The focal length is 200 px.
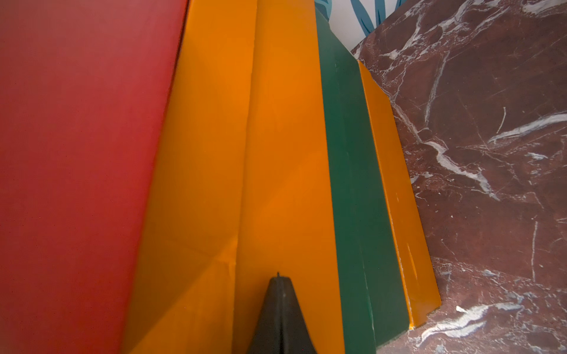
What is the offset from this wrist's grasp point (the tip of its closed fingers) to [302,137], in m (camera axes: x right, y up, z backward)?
(0.016, 0.074, -0.039)

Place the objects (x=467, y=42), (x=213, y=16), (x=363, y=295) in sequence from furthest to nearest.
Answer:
(x=467, y=42)
(x=363, y=295)
(x=213, y=16)

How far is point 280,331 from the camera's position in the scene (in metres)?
0.066

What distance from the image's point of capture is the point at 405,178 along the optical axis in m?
0.315

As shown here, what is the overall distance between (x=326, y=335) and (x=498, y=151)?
0.318 metres

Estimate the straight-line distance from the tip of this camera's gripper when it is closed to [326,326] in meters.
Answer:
0.043

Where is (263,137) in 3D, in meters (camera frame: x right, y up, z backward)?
(-0.008, 0.019, -0.111)

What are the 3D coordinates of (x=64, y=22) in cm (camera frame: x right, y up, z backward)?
(-6.4, 4.3, -6.0)

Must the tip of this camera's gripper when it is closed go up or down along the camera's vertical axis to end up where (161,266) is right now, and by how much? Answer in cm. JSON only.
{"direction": "up", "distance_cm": 2.1}

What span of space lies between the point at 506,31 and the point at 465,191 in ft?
0.710

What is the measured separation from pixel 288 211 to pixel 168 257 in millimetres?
61

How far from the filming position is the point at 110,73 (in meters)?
0.066

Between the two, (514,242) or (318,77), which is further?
(514,242)

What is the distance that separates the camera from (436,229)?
0.289 meters

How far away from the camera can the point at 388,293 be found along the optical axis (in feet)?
0.588

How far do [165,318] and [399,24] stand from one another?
0.553 metres

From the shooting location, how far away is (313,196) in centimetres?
12.8

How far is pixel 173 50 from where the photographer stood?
85 millimetres

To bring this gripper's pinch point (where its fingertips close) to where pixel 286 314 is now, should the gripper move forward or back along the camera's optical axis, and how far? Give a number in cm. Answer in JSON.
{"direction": "back", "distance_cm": 2.4}

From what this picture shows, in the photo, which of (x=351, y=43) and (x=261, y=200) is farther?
(x=351, y=43)

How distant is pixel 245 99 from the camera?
0.351ft

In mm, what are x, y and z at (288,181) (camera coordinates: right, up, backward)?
(6, -4, -116)

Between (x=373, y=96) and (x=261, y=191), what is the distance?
30.3 centimetres

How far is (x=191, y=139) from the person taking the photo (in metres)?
0.083

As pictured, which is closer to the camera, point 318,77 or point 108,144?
point 108,144

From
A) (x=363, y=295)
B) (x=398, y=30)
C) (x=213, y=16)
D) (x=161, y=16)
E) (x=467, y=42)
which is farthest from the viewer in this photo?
(x=398, y=30)

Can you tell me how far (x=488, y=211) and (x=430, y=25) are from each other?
0.313 m
